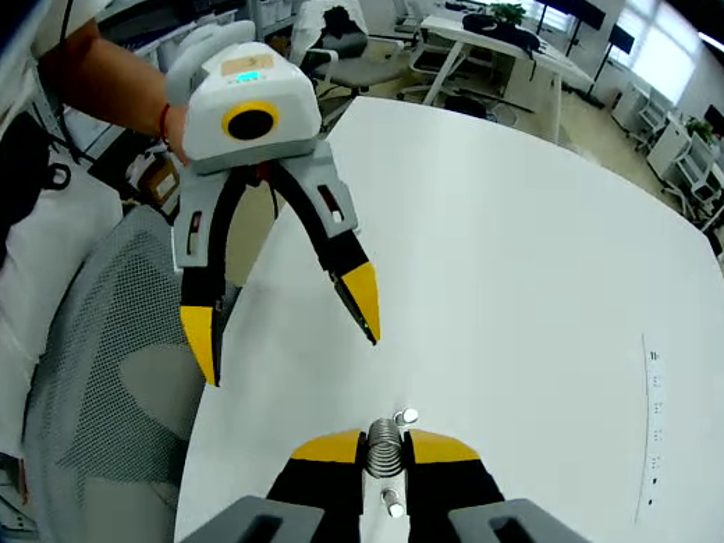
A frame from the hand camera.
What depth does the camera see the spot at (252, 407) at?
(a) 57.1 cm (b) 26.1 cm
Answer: b
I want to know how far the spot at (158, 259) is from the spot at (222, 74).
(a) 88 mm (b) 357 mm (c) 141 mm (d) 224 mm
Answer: d
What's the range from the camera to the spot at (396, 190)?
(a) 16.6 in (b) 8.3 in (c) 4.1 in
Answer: a
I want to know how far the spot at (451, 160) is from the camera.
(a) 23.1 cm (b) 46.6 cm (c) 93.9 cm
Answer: b
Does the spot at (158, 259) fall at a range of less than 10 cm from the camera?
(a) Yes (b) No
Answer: b
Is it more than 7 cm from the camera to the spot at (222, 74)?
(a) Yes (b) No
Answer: a
